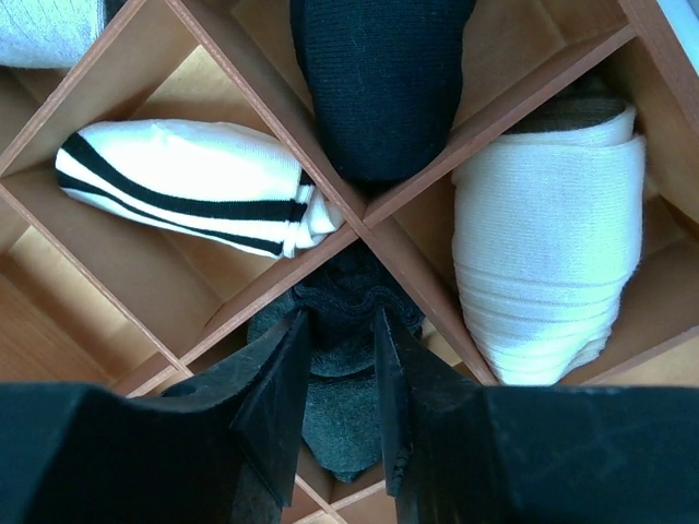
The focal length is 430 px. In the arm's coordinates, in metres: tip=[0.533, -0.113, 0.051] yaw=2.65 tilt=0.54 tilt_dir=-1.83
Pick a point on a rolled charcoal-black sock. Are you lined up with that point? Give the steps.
Rolled charcoal-black sock: at (347, 431)
Spot straight below the gripper: (343, 313)
Offset right in the image ≈ 0.002 m
Offset up in the image ≈ -0.044 m
Image right, in the arm's axes = (cos(yaw), sin(yaw)) = (cos(2.65), sin(2.65)) = (-0.882, 0.472)
Image up, in the arm's axes = (-sin(yaw), cos(yaw)) = (-0.472, -0.882)
Move = offset right · image right + offset up · image up = 0.002 · (-0.882, 0.472) + (-0.044) · (-0.472, -0.882) = (0.019, 0.040) m
Target = tip + move = (0.533, -0.113) + (0.019, 0.040) = (0.552, -0.073) m
Length of the move = √(0.019² + 0.040²) = 0.044 m
Lined up (within 0.02 m)? 0.044 ≥ 0.02, so no
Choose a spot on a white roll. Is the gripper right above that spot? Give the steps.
White roll: at (552, 251)
Spot straight below the gripper: (343, 313)
Offset right in the image ≈ 0.060 m
Offset up in the image ≈ 0.031 m
Image right, in the arm's axes = (cos(yaw), sin(yaw)) = (cos(2.65), sin(2.65)) = (-0.882, 0.472)
Image up, in the arm's axes = (-sin(yaw), cos(yaw)) = (-0.472, -0.882)
Move = offset right · image right + offset up · image up = 0.060 · (-0.882, 0.472) + 0.031 · (-0.472, -0.882) = (-0.068, 0.001) m
Target = tip + move = (0.533, -0.113) + (-0.068, 0.001) = (0.465, -0.112) m
Length of the move = √((-0.068)² + 0.001²) = 0.068 m
Lined up (within 0.02 m)? 0.068 ≥ 0.02, so no
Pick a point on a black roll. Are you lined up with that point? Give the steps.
Black roll: at (382, 76)
Spot straight below the gripper: (343, 313)
Offset right in the image ≈ 0.013 m
Offset up in the image ≈ 0.075 m
Image right, in the arm's axes = (cos(yaw), sin(yaw)) = (cos(2.65), sin(2.65)) = (-0.882, 0.472)
Image up, in the arm's axes = (-sin(yaw), cos(yaw)) = (-0.472, -0.882)
Move = offset right · image right + offset up · image up = 0.013 · (-0.882, 0.472) + 0.075 · (-0.472, -0.882) = (-0.047, -0.060) m
Target = tip + move = (0.533, -0.113) + (-0.047, -0.060) = (0.486, -0.173) m
Length of the move = √((-0.047)² + (-0.060)²) = 0.076 m
Lined up (within 0.02 m)? 0.076 ≥ 0.02, so no
